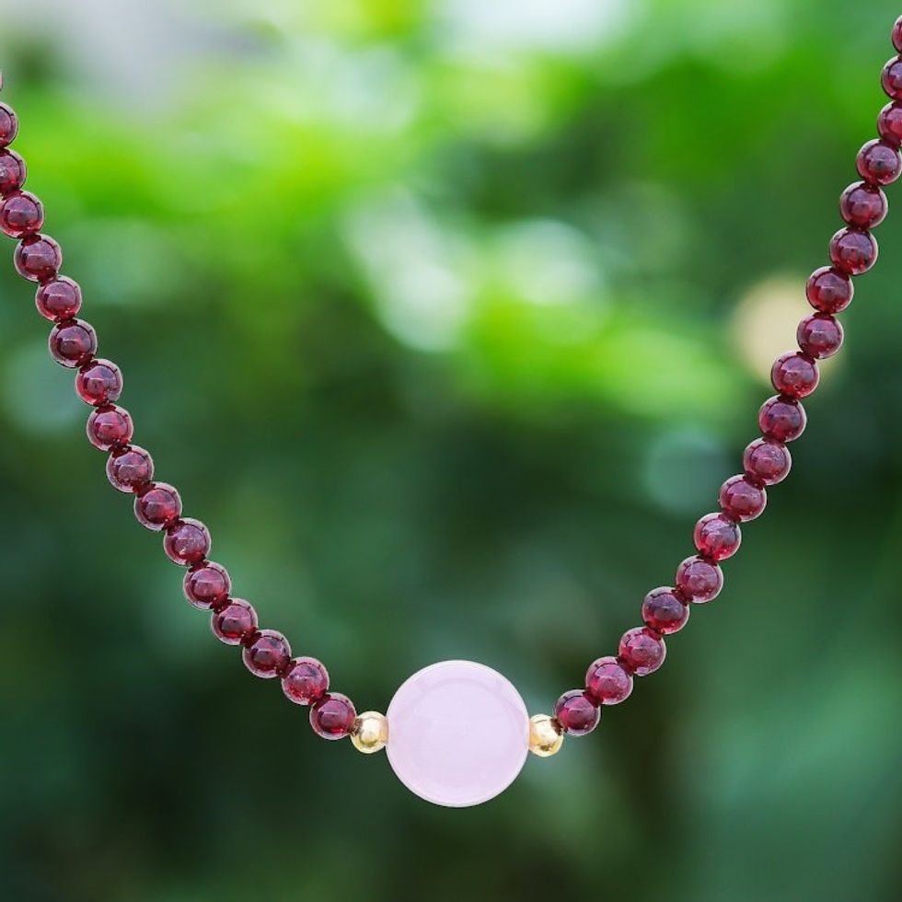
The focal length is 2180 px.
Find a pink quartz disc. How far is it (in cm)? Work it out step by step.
Position in the image: (457, 733)
Edge pixels: (448, 806), (468, 661)
Size in the image = sqrt((468 - 448)**2 + (806 - 661)**2) = 146 px
True size ~ 1.2 cm
Depth = focal length * true size / size in the image = 2180 * 1.2 / 146 = 17.9 cm
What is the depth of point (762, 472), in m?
0.180
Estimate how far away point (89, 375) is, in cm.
17.9
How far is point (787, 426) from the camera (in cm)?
17.9
